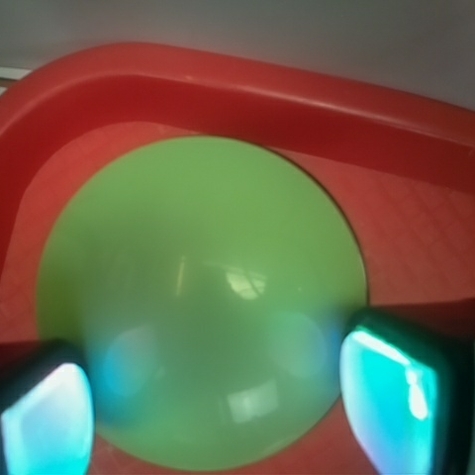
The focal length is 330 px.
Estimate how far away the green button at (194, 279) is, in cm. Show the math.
Actual size: about 6.7 cm
Endpoints: (120, 158), (293, 441)
Size in pixels = sqrt((293 - 120)^2 + (441 - 158)^2) = 332 px
Distance = focal length * actual size / size in pixels = 330 * 6.7 / 332 = 6.7 cm
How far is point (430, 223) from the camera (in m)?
0.099
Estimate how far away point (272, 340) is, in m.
0.063
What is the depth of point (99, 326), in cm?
6.5
